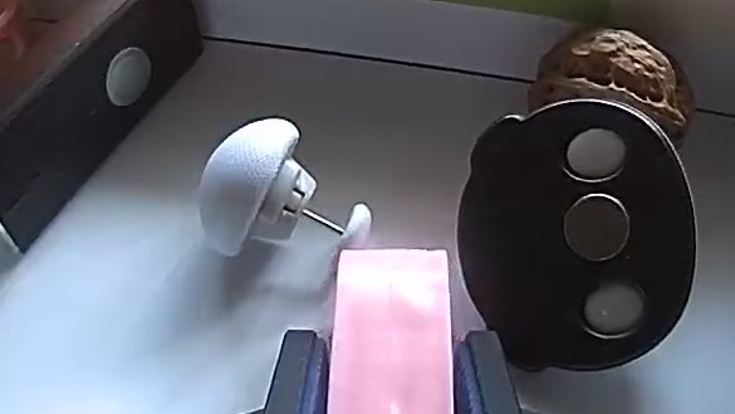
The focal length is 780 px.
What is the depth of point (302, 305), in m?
0.141
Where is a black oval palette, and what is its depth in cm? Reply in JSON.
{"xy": [578, 235], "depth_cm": 12.0}
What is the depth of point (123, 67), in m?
0.155
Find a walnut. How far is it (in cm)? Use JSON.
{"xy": [616, 73], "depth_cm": 13.7}
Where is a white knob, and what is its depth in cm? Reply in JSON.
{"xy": [254, 183], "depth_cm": 13.1}
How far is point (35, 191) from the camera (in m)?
0.144
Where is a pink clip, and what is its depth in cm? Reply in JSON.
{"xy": [388, 388], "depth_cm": 10.4}
